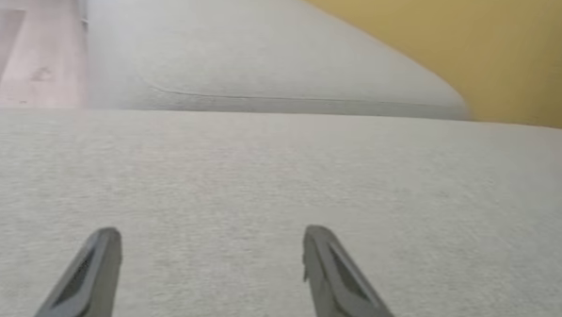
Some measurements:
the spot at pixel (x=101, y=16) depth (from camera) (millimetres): 988
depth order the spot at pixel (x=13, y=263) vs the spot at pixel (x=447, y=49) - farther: spot at pixel (x=447, y=49)
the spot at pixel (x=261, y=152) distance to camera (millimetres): 351
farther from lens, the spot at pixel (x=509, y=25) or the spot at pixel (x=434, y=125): spot at pixel (x=509, y=25)
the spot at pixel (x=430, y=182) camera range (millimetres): 359
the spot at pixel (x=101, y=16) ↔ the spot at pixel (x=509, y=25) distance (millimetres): 777
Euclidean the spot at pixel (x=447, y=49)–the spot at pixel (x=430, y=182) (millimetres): 610
